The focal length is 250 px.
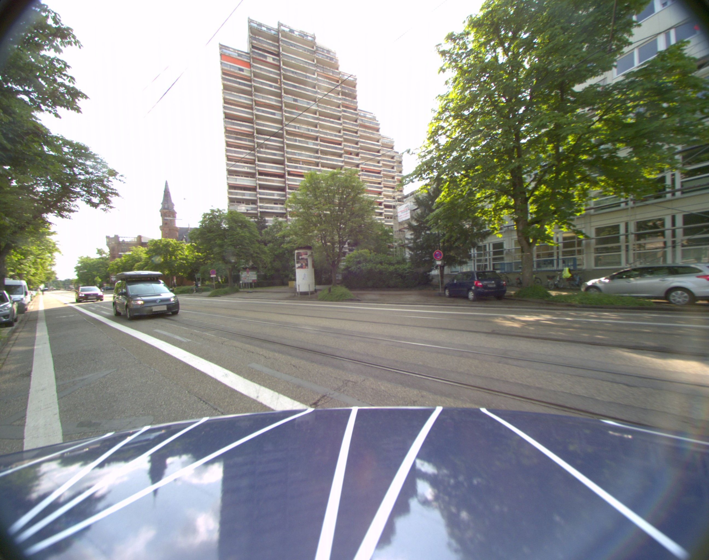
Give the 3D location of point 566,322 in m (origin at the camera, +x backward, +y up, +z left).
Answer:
(-7.68, -1.22, -6.51)

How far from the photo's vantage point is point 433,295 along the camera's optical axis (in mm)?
18501

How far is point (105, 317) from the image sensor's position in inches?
550

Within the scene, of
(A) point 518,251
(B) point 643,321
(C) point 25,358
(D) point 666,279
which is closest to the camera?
(C) point 25,358

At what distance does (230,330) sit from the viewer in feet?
26.6

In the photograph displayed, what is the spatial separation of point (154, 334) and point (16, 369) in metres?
2.96

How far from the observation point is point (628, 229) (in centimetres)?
1530

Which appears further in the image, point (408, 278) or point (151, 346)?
point (408, 278)

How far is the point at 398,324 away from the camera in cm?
892

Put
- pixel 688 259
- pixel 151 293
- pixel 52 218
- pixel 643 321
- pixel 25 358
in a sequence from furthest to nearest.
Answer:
pixel 52 218, pixel 688 259, pixel 151 293, pixel 643 321, pixel 25 358

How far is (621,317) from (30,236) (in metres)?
32.0

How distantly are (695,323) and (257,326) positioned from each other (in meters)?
12.7

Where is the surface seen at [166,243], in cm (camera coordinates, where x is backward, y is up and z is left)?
(-4615, 731, 3507)

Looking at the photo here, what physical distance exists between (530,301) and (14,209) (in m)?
24.1

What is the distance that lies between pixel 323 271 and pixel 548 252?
65.1 feet

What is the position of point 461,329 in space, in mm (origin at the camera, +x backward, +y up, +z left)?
(-7473, -1414, -3167)

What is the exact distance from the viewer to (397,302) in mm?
16593

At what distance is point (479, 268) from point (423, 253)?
32.1ft

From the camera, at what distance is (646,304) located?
7891 millimetres

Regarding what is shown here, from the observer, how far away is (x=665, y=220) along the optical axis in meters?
16.3

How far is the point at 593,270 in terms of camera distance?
1684cm

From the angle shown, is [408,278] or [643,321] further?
[408,278]

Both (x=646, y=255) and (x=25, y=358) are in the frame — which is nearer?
(x=25, y=358)
